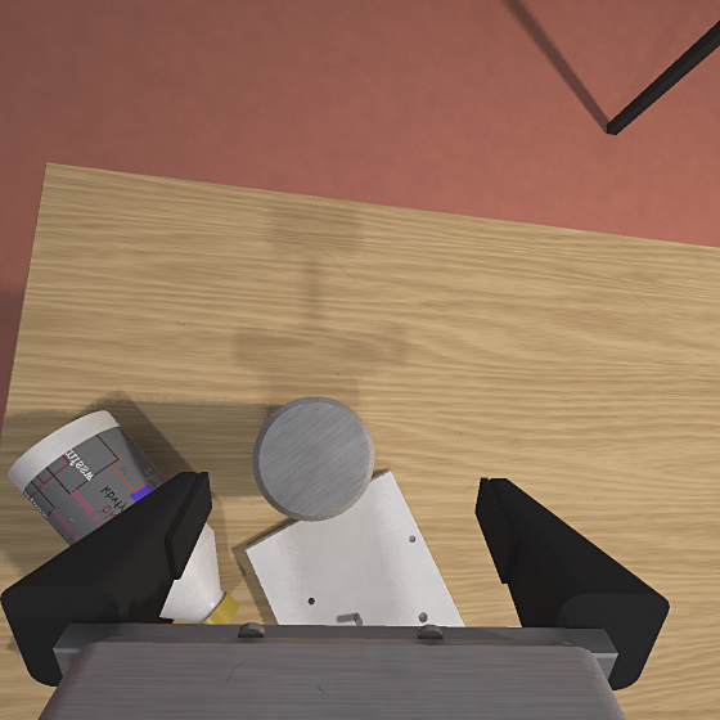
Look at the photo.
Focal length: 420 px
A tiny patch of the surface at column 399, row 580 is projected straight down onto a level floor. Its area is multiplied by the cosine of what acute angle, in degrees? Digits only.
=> 0
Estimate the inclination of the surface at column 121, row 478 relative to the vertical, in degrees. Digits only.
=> 51
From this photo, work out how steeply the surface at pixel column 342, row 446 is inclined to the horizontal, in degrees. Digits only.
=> 0
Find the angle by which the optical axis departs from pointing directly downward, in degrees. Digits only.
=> 15
